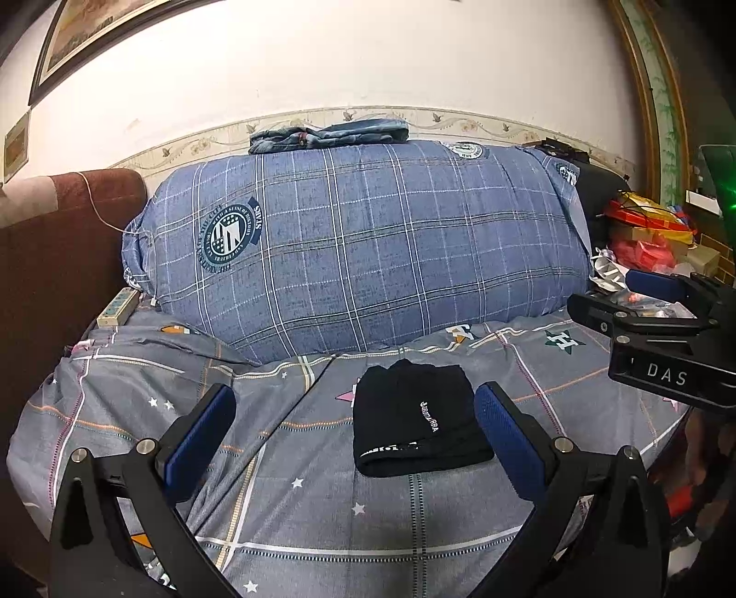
camera-nearest of the surface at (304, 270) and the surface at (205, 130) ... the surface at (304, 270)
range to the surface at (405, 127) ... 62.0 centimetres
distance camera to the surface at (455, 469) ... 30.8 centimetres
far object the surface at (517, 145) vs the surface at (115, 346) ... the surface at (517, 145)
